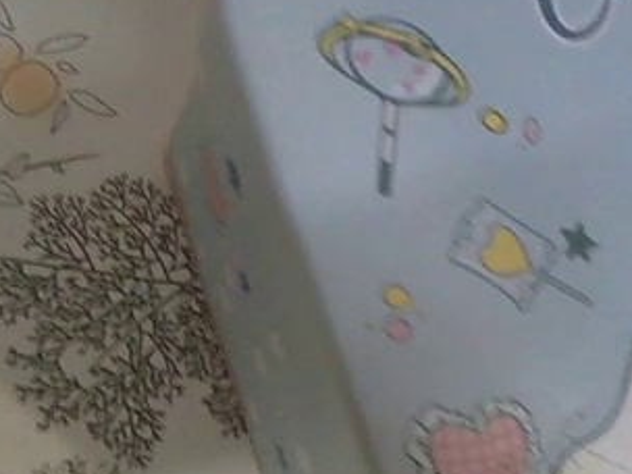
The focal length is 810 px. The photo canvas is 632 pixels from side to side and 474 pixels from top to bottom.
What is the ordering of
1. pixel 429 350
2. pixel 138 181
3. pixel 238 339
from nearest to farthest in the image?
1. pixel 429 350
2. pixel 238 339
3. pixel 138 181

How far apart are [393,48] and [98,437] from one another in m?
0.098

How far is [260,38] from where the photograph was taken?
0.111m

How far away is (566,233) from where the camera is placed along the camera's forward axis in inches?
4.55

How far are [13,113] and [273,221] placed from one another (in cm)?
8.7

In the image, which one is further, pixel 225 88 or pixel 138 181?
pixel 138 181

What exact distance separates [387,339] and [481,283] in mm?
16

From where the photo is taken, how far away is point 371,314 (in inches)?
4.07

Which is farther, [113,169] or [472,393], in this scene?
[113,169]

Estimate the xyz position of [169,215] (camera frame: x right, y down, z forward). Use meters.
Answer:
(-0.032, -0.005, 0.177)

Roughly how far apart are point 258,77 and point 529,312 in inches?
1.91

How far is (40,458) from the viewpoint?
158 mm

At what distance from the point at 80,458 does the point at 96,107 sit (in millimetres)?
74

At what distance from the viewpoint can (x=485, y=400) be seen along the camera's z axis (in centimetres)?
10.5

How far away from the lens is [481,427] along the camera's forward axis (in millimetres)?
104

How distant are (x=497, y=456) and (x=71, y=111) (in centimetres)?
11.9

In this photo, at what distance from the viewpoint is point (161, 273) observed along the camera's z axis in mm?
174

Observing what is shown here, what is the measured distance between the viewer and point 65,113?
0.175m

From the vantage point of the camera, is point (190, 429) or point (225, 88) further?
point (190, 429)

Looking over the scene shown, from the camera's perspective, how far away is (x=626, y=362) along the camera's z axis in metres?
0.113

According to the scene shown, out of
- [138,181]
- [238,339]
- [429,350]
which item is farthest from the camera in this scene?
[138,181]

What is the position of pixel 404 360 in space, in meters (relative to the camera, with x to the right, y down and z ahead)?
(0.011, 0.016, 0.103)

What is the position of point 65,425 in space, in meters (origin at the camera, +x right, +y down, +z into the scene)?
(-0.050, 0.038, 0.160)
